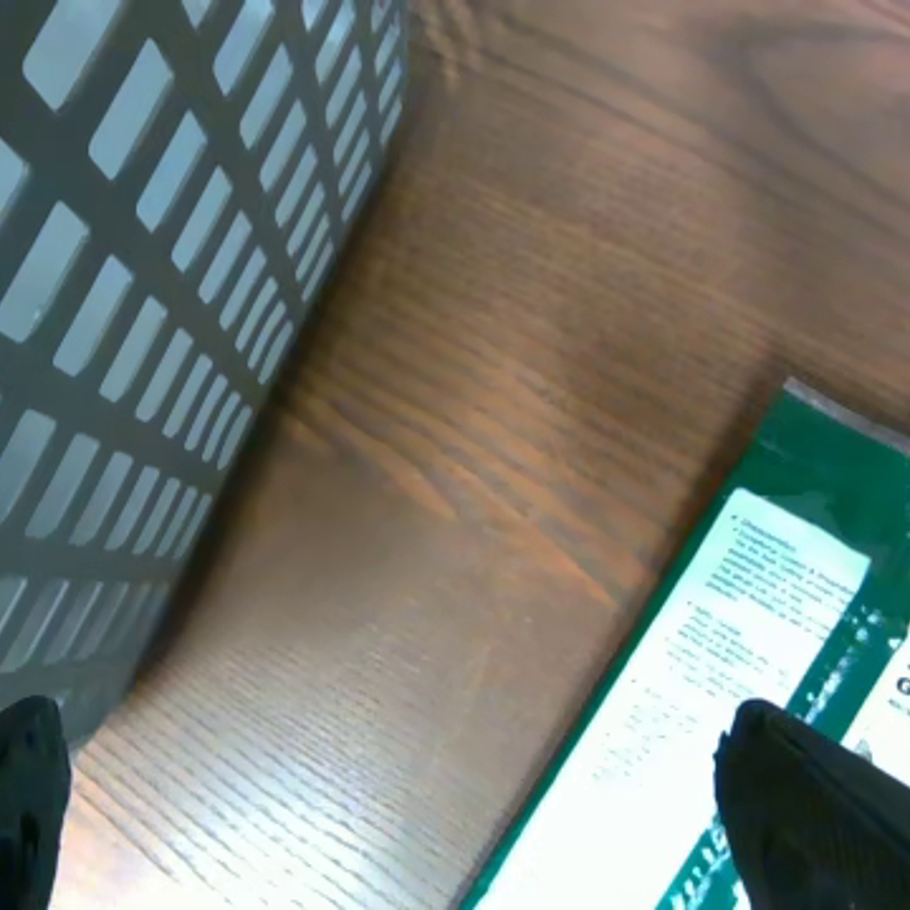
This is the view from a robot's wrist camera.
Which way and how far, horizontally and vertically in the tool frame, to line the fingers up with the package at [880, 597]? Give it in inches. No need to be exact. Right by 7 in, down by 4 in
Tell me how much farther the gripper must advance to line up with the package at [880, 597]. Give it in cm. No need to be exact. 16 cm
